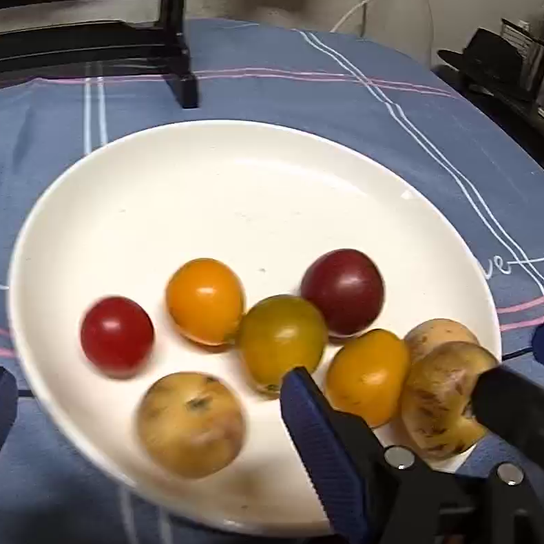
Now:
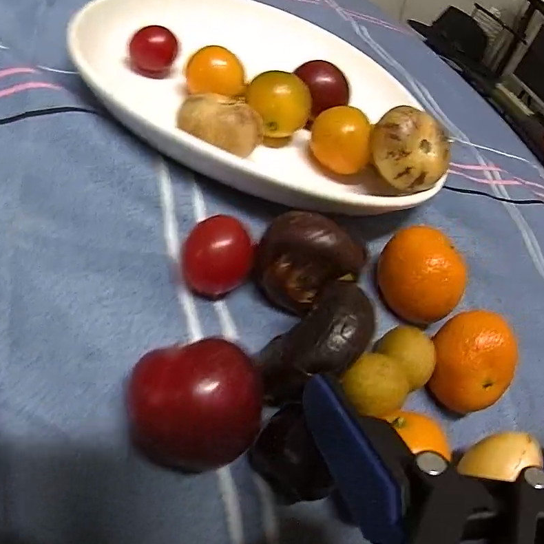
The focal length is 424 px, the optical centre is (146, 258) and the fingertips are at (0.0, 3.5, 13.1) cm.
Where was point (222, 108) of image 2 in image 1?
[193, 424]
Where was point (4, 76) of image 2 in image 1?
out of view
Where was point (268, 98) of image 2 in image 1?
[266, 350]
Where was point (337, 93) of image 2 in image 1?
[364, 301]
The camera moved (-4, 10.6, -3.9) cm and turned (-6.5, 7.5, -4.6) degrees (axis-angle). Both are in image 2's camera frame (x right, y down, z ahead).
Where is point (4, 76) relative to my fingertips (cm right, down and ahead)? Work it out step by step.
In image 1: out of view, so can't triangulate
Estimated depth ≈ 21.2 cm
Right of the camera ≈ -7.9 cm
Down from the camera ≈ -10.2 cm
Offset = (right, down, depth) - fingertips = (-7.9, -10.2, 21.2) - (0.0, 3.5, 13.1) = (-7.9, -13.7, 8.1) cm
Between the fingers? no
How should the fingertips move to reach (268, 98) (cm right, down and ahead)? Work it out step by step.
In image 1: (266, 350)
Lens distortion: too large to triangulate
Estimated depth ≈ 20.4 cm
Right of the camera ≈ 6.4 cm
Down from the camera ≈ -8.4 cm
Offset = (right, down, depth) - fingertips = (6.4, -8.4, 20.4) - (0.0, 3.5, 13.1) = (6.4, -11.9, 7.3) cm
Between the fingers? no
